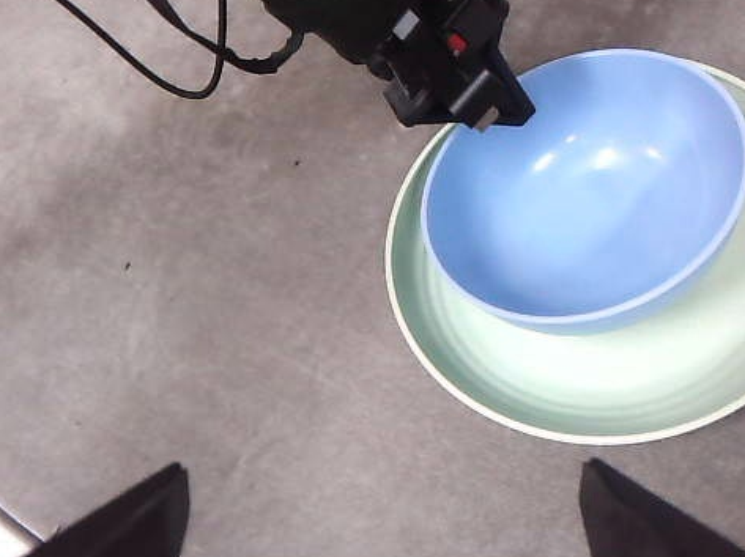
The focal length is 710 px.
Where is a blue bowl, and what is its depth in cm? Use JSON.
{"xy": [586, 183], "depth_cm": 35.7}
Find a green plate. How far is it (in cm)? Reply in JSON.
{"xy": [626, 389], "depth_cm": 31.8}
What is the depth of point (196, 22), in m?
0.50
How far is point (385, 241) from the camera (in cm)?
38.9
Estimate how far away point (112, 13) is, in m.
0.53
